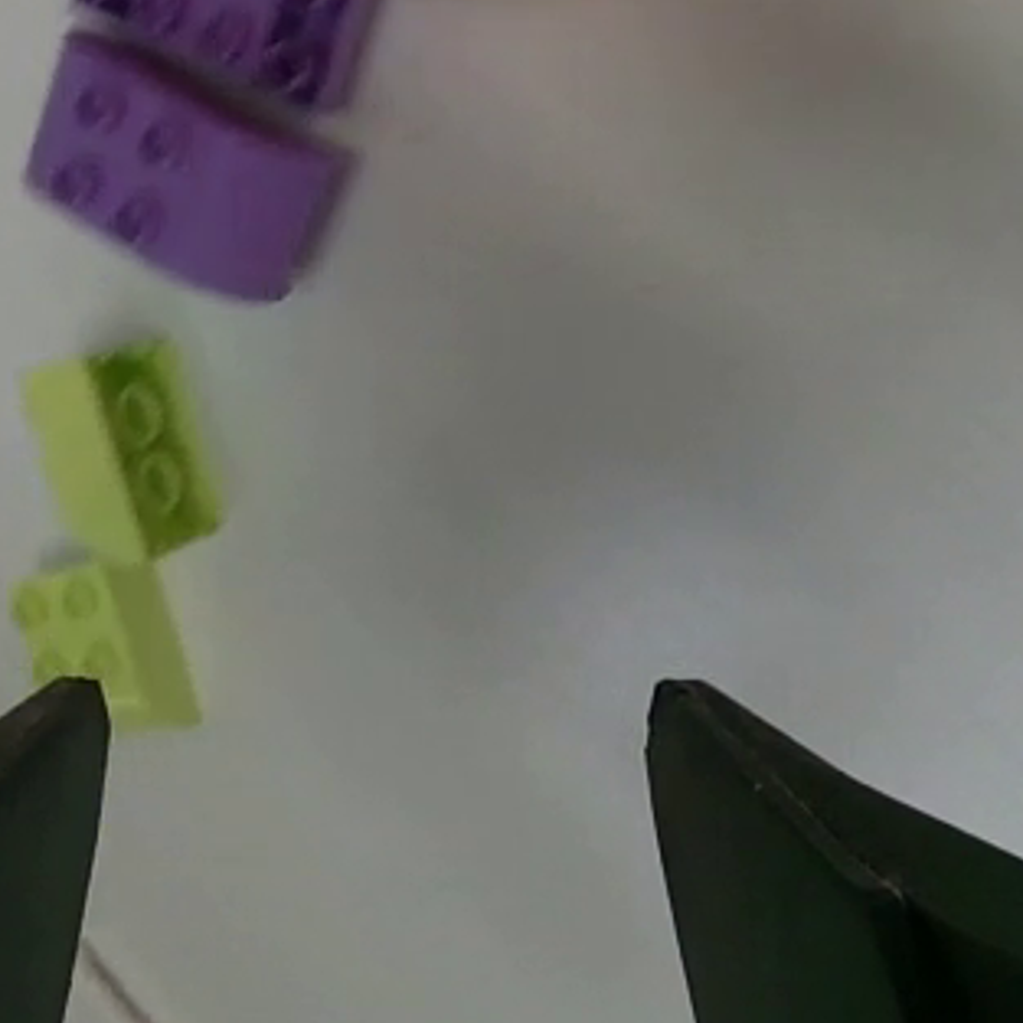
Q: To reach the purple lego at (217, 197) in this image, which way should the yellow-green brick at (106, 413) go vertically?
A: Up.
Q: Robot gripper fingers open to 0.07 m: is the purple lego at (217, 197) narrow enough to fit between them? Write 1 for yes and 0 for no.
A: 1
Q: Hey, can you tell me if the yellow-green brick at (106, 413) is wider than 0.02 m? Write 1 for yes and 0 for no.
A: 1
